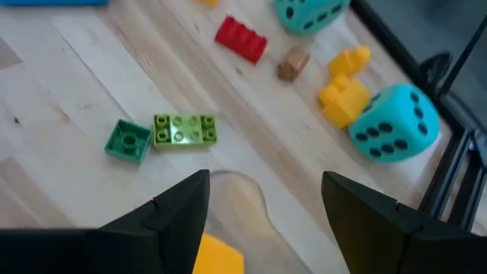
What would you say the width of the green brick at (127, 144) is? 3.3 centimeters.
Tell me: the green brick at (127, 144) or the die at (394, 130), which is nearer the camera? The green brick.
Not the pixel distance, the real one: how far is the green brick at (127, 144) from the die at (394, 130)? 30.2 centimeters.
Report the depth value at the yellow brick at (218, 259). 21.0 centimeters.
